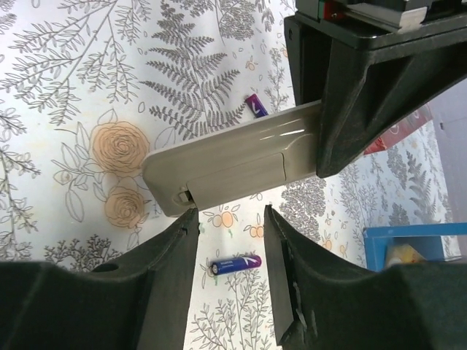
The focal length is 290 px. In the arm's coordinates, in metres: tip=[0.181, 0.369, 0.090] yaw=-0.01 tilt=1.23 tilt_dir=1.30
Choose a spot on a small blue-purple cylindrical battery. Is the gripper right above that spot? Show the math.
Small blue-purple cylindrical battery: pixel (242, 262)
Going straight down, the gripper lands at: (172, 227)
Error right in the image ≈ 0.057 m
Error up in the image ≈ -0.025 m
Image right, in the arm's axes = (cos(yaw), sin(yaw)) = (cos(-0.01), sin(-0.01)) = (1.000, -0.010)
Image up, in the arm's axes = (-sin(yaw), cos(yaw)) = (0.010, 1.000)
Move = error right × image right + error up × image up = 0.057 × (1.000, -0.010) + (-0.025) × (0.010, 1.000) = (0.057, -0.026) m
New position = tip + move = (0.181, 0.369) + (0.057, -0.026) = (0.238, 0.343) m
Distance to move = √(0.057² + (-0.026)²) = 0.063 m
Lined up (within 0.02 m)? 0.063 ≥ 0.02, so no
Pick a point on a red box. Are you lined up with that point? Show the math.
Red box: pixel (420, 117)
Going straight down, the gripper lands at: (172, 227)
Error right in the image ≈ 0.365 m
Error up in the image ≈ 0.181 m
Image right, in the arm's axes = (cos(yaw), sin(yaw)) = (cos(-0.01), sin(-0.01)) = (1.000, -0.010)
Image up, in the arm's axes = (-sin(yaw), cos(yaw)) = (0.010, 1.000)
Move = error right × image right + error up × image up = 0.365 × (1.000, -0.010) + 0.181 × (0.010, 1.000) = (0.367, 0.177) m
New position = tip + move = (0.181, 0.369) + (0.367, 0.177) = (0.548, 0.546) m
Distance to move = √(0.367² + 0.177²) = 0.407 m
Lined up (within 0.02 m)? 0.407 ≥ 0.02, so no
